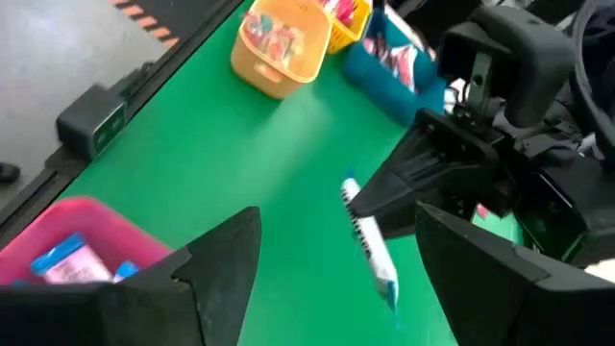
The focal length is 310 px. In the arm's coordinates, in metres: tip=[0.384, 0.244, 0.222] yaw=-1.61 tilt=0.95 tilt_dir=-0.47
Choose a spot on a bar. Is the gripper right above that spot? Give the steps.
Bar: at (370, 244)
Going straight down, the gripper lands at: (192, 287)
Error right in the picture ≈ 0.053 m
Error up in the picture ≈ 0.008 m
Picture right, in the arm's axes = (cos(yaw), sin(yaw)) = (cos(-1.61), sin(-1.61)) = (-0.039, -0.999)
Picture up, in the arm's axes = (-sin(yaw), cos(yaw)) = (0.999, -0.039)
Move = error right · picture right + error up · picture up = 0.053 · (-0.039, -0.999) + 0.008 · (0.999, -0.039) = (0.006, -0.053) m
Target = tip + move = (0.384, 0.244) + (0.006, -0.053) = (0.390, 0.191) m
Length of the move = √(0.006² + (-0.053)²) = 0.053 m
Lined up (within 0.02 m)? 0.053 ≥ 0.02, so no
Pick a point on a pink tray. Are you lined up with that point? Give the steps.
Pink tray: at (108, 225)
Going straight down, the gripper lands at: (192, 287)
Error right in the picture ≈ -0.075 m
Error up in the picture ≈ 0.030 m
Picture right, in the arm's axes = (cos(yaw), sin(yaw)) = (cos(-1.61), sin(-1.61)) = (-0.039, -0.999)
Picture up, in the arm's axes = (-sin(yaw), cos(yaw)) = (0.999, -0.039)
Move = error right · picture right + error up · picture up = -0.075 · (-0.039, -0.999) + 0.030 · (0.999, -0.039) = (0.033, 0.074) m
Target = tip + move = (0.384, 0.244) + (0.033, 0.074) = (0.417, 0.318) m
Length of the move = √(0.033² + 0.074²) = 0.081 m
Lined up (within 0.02 m)? 0.081 ≥ 0.02, so no
